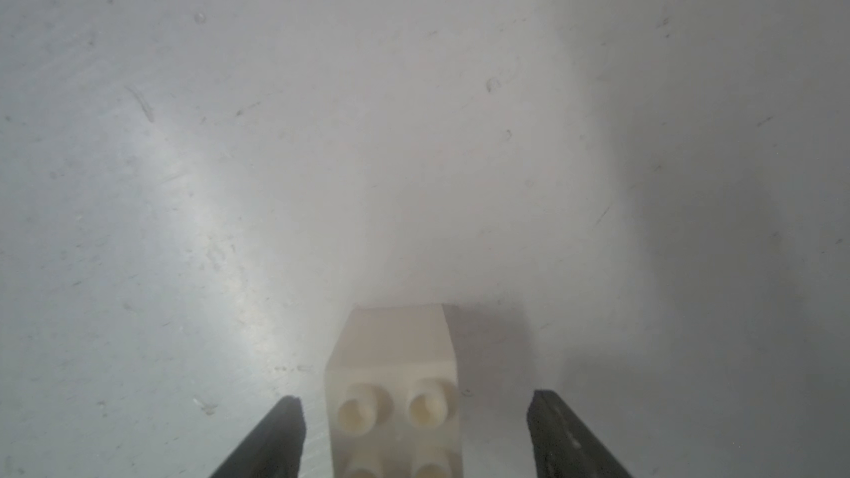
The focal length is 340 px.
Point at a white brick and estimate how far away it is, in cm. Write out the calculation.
Pixel: (395, 410)
Opposite edges: (326, 410), (459, 402)
Size in the image = √((459 − 326)² + (410 − 402)²) = 133 px
Actual size ≈ 3.1 cm
Distance = focal length × actual size / size in the image = 340 × 3.1 / 133 = 7.9 cm
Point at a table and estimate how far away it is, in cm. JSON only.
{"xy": [150, 161], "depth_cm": 10.6}
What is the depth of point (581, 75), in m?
0.104
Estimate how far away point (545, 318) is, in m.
0.111
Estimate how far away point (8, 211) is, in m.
0.107
